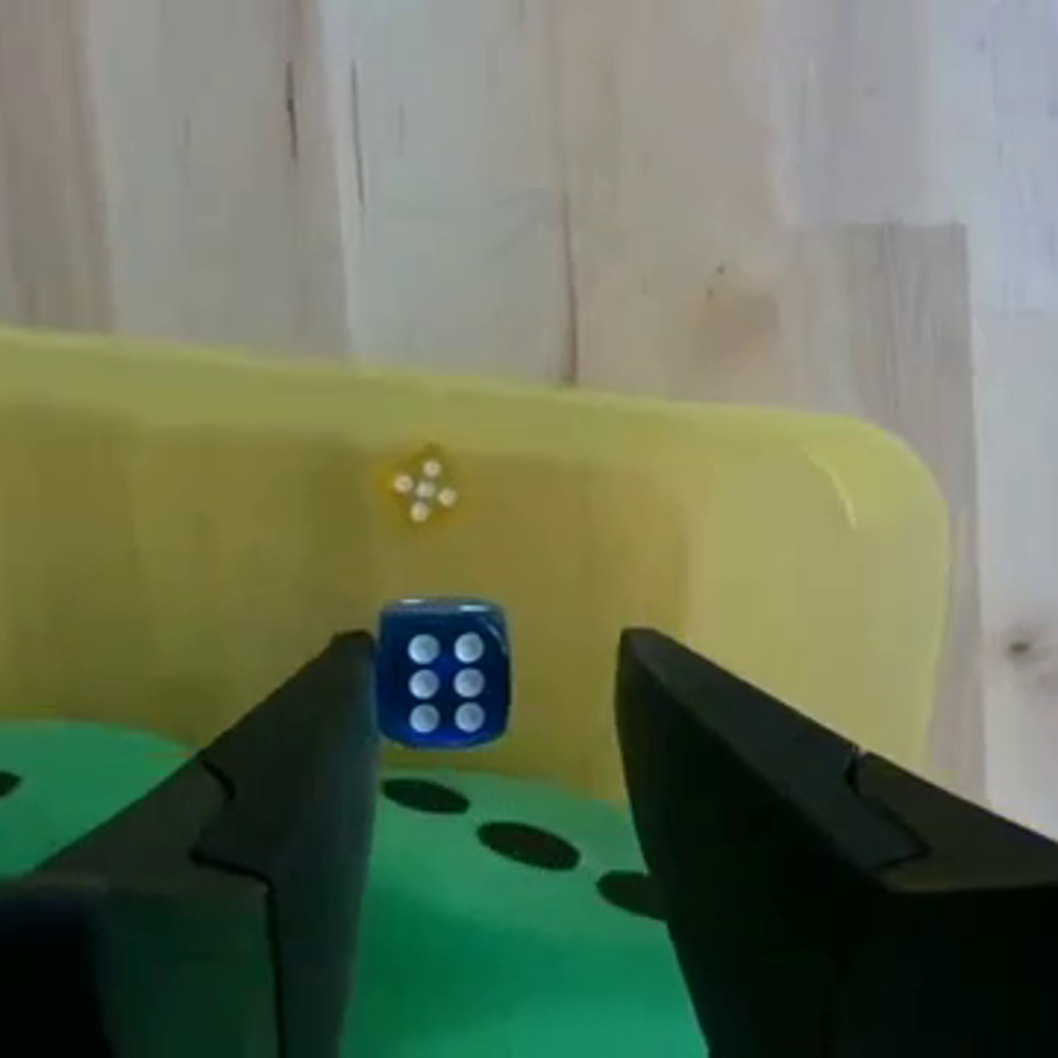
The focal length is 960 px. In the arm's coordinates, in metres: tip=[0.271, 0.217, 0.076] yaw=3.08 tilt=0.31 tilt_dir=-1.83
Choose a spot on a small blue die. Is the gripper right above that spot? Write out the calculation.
Small blue die: pixel (439, 674)
Spot straight below the gripper: (498, 653)
Gap right in the image ~ -0.008 m
Gap up in the image ~ -0.002 m
Image right, in the arm's axes = (cos(yaw), sin(yaw)) = (cos(3.08), sin(3.08)) = (-0.998, 0.062)
Image up, in the arm's axes = (-sin(yaw), cos(yaw)) = (-0.062, -0.998)
Move = gap right * image right + gap up * image up = -0.008 * (-0.998, 0.062) + (-0.002) * (-0.062, -0.998) = (0.008, 0.002) m
New position = tip + move = (0.271, 0.217) + (0.008, 0.002) = (0.279, 0.219) m
Distance to move = sqrt(0.008**2 + 0.002**2) = 0.008 m
Lined up (within 0.02 m)? 0.008 < 0.02, so yes
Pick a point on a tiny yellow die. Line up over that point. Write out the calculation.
Tiny yellow die: pixel (424, 489)
Spot straight below the gripper: (498, 653)
Gap right in the image ~ -0.006 m
Gap up in the image ~ 0.021 m
Image right, in the arm's axes = (cos(yaw), sin(yaw)) = (cos(3.08), sin(3.08)) = (-0.998, 0.062)
Image up, in the arm's axes = (-sin(yaw), cos(yaw)) = (-0.062, -0.998)
Move = gap right * image right + gap up * image up = -0.006 * (-0.998, 0.062) + 0.021 * (-0.062, -0.998) = (0.005, -0.021) m
New position = tip + move = (0.271, 0.217) + (0.005, -0.021) = (0.276, 0.196) m
Distance to move = sqrt(0.005**2 + (-0.021)**2) = 0.022 m
Lined up before the move (within 0.02 m)? 0.022 >= 0.02, so no
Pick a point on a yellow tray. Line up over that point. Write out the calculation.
Yellow tray: pixel (230, 474)
Spot straight below the gripper: (498, 653)
Gap right in the image ~ -0.045 m
Gap up in the image ~ 0.023 m
Image right, in the arm's axes = (cos(yaw), sin(yaw)) = (cos(3.08), sin(3.08)) = (-0.998, 0.062)
Image up, in the arm's axes = (-sin(yaw), cos(yaw)) = (-0.062, -0.998)
Move = gap right * image right + gap up * image up = -0.045 * (-0.998, 0.062) + 0.023 * (-0.062, -0.998) = (0.043, -0.026) m
New position = tip + move = (0.271, 0.217) + (0.043, -0.026) = (0.314, 0.191) m
Distance to move = sqrt(0.043**2 + (-0.026)**2) = 0.050 m
Lined up before the move (within 0.02 m)? 0.050 >= 0.02, so no
